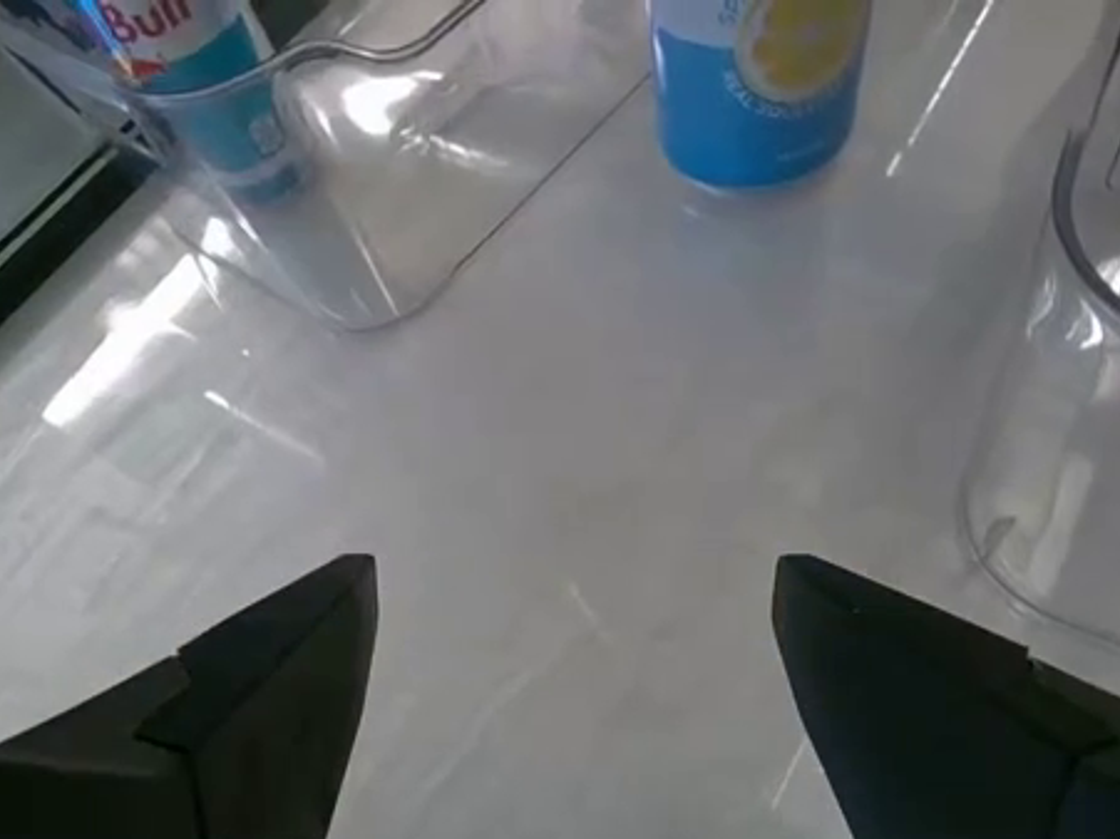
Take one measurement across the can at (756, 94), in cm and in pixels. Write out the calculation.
True size ~ 6.0 cm
Endpoints: (659, 94), (855, 94)
Apparent size = 855 - 659 = 196 px
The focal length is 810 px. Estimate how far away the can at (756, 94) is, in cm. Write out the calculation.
Distance from the camera = focal length * true size / apparent size = 810 * 6.0 / 196 = 24.8 cm
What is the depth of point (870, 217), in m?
0.260
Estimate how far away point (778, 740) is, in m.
0.189
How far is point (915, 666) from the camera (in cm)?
7.6
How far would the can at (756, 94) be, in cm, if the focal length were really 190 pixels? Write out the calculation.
Distance from the camera = focal length * true size / apparent size = 190 * 6.0 / 196 = 5.8 cm
